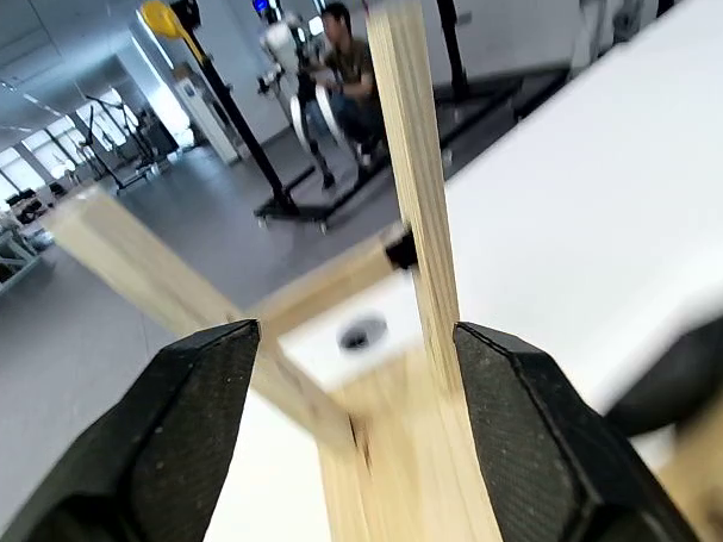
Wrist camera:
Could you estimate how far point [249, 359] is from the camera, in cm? 9.6 centimetres
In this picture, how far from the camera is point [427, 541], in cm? 19.7 centimetres
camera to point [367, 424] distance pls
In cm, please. 27.6 centimetres
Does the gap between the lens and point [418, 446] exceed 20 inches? no
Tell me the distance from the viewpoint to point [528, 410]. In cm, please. 6.1 centimetres
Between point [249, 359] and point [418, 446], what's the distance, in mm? 192 millimetres
